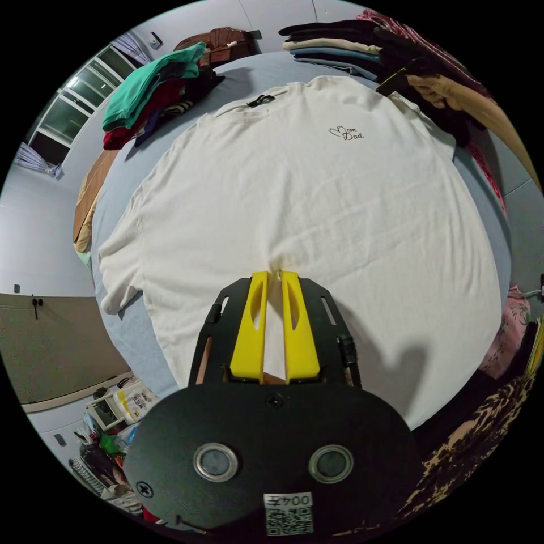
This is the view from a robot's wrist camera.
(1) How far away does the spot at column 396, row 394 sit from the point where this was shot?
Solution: It's 15.3 cm away.
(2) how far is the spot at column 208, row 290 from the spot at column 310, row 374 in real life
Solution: My estimate is 18.2 cm.
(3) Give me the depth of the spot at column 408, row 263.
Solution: Estimated at 16.6 cm.
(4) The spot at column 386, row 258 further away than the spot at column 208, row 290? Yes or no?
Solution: no
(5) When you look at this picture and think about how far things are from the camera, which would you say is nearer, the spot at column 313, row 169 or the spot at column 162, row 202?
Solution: The spot at column 313, row 169 is in front.
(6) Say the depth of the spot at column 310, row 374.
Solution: It's 6.1 cm away.
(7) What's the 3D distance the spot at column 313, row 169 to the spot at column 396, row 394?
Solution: Looks like 35.2 cm.
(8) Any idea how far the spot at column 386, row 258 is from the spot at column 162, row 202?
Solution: Roughly 37.3 cm.
